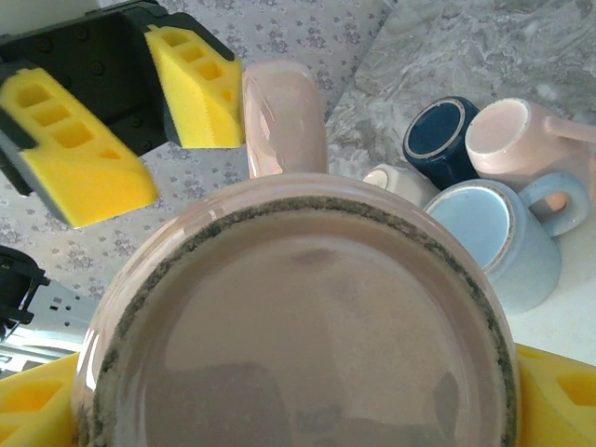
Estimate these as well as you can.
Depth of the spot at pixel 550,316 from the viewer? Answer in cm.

~29.7 centimeters

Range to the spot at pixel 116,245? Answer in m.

~0.727 meters

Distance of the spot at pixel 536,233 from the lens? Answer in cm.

~27.5 centimeters

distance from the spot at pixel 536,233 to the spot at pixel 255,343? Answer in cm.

~28.1 centimeters

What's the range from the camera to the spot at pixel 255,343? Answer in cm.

~6.8 centimeters

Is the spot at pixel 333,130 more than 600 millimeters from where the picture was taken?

yes

